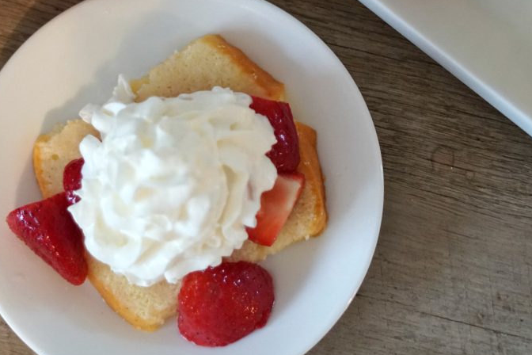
I'm wondering whether the whipped cream swirl at [171, 181] is less wide than 100 millimeters. (yes/no) yes
Where along the depth axis is the whipped cream swirl at [171, 181], counting from the camera? (Unit: millimeters) Number only. 378
